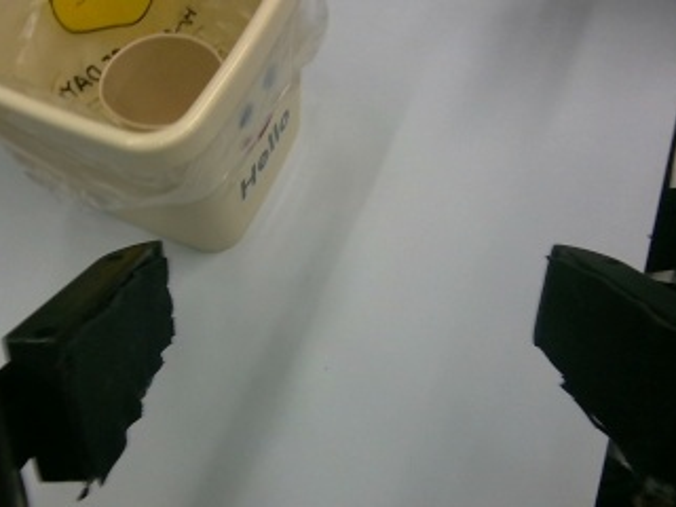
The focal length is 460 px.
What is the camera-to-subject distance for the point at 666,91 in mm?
385

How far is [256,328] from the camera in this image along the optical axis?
0.31m

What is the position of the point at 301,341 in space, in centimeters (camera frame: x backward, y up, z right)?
(-30.6, -5.9, -2.5)

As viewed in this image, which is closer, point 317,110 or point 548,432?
point 548,432

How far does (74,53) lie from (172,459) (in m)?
0.27

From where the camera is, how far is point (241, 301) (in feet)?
1.03

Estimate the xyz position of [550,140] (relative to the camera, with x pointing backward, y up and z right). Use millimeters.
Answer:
(-367, 88, 165)

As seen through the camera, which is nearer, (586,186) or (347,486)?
(347,486)

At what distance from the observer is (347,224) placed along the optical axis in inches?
13.25

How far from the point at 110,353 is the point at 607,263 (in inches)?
3.47

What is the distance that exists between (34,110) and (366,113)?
24.3 centimetres

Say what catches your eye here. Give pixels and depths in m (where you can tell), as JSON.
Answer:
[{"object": "cup", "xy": [159, 81]}, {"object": "bin", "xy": [180, 159], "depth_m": 0.198}]

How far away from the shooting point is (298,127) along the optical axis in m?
0.35

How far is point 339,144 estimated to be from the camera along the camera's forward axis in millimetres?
359

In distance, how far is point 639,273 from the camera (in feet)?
0.27

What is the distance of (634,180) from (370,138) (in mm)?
201

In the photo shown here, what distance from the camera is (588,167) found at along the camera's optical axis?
0.36 m

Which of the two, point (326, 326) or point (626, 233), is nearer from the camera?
point (326, 326)
